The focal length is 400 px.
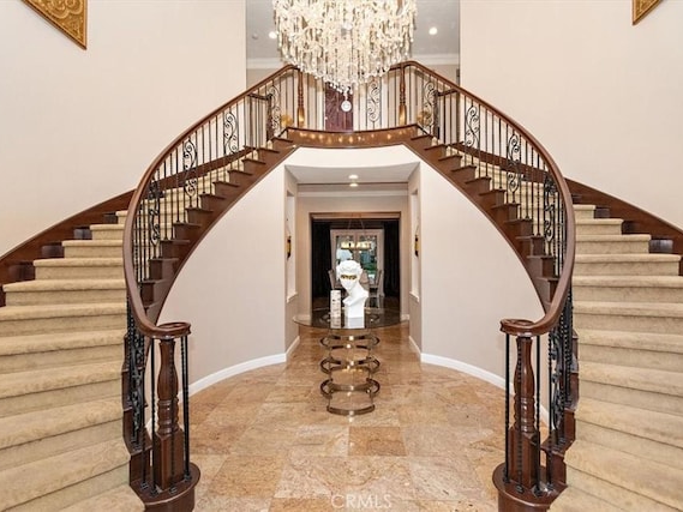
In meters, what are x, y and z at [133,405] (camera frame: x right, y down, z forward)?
(-1.20, 0.87, 2.36)

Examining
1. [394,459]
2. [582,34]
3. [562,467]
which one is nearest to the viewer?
[562,467]

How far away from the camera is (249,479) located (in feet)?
8.44

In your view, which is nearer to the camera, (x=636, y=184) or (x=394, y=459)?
(x=394, y=459)

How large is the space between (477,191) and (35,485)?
161 inches

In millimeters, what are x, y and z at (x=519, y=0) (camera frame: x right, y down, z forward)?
(2272, -3265, 5087)

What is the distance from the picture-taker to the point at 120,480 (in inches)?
87.7

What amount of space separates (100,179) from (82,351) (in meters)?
2.27

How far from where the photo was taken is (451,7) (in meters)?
6.70

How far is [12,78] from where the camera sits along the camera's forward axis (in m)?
3.39

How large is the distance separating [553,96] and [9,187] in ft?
18.0

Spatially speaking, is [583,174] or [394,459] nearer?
[394,459]

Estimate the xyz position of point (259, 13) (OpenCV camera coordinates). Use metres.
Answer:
(-1.38, -4.13, 6.90)

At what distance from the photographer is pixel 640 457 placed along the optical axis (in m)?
2.03

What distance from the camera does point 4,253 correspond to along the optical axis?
3.34 metres

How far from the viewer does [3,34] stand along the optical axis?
10.9 ft

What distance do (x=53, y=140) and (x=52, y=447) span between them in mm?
2803

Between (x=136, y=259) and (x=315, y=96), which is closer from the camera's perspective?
(x=136, y=259)

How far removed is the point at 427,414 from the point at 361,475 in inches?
44.2

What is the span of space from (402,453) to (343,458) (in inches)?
16.5

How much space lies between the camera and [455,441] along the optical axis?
9.80ft

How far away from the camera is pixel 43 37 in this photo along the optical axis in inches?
145

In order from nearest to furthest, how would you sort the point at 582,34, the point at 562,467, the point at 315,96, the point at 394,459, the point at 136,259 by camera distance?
the point at 562,467 < the point at 394,459 < the point at 136,259 < the point at 582,34 < the point at 315,96
